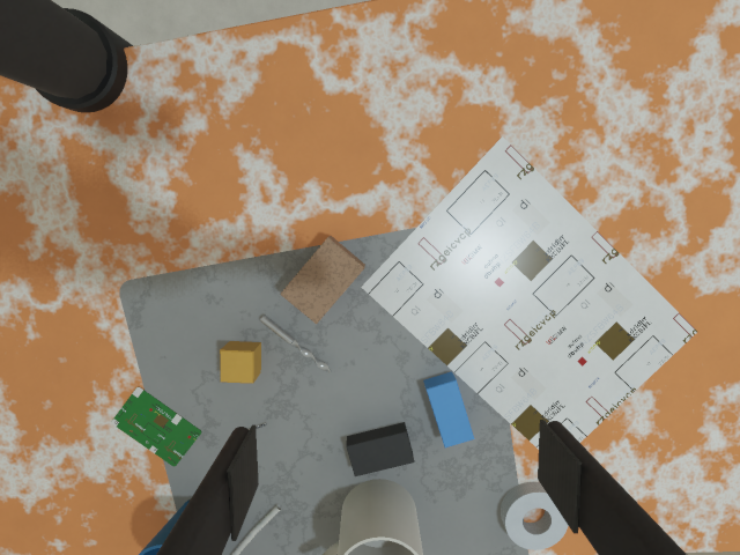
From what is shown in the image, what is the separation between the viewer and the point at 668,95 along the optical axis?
444mm

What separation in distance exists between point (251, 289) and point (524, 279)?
11.33 inches

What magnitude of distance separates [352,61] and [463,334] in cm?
30.0

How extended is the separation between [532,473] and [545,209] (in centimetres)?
29.3

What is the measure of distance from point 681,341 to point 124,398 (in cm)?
60.7

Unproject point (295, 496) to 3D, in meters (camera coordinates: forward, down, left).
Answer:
(0.504, 0.248, 0.084)

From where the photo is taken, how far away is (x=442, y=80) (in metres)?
0.442

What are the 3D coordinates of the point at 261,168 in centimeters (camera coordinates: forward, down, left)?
(45.4, -11.1, 11.0)

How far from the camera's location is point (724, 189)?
1.500 ft

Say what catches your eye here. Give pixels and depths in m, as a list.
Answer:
- block [379, 449]: 0.472 m
- cube [239, 362]: 0.447 m
- mug [378, 520]: 0.433 m
- box [323, 279]: 0.435 m
- card [156, 427]: 0.492 m

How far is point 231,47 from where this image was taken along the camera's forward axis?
0.438m

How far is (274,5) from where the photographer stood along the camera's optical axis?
4.019ft

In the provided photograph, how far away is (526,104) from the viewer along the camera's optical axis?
0.445 metres

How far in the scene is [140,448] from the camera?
49.7 cm

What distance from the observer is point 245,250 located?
466 mm

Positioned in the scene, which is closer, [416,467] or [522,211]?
[522,211]

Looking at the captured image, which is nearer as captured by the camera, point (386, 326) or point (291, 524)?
point (386, 326)
